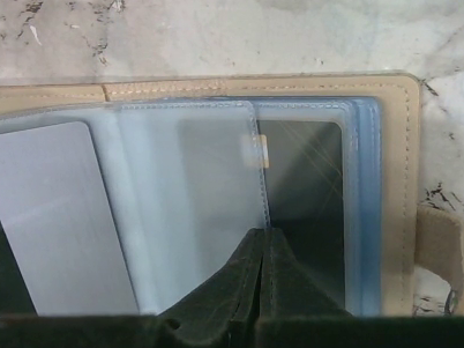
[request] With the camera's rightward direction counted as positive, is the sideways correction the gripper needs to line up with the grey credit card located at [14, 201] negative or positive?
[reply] negative
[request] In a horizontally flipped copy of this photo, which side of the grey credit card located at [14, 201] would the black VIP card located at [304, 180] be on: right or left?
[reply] left
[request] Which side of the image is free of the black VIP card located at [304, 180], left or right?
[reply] left
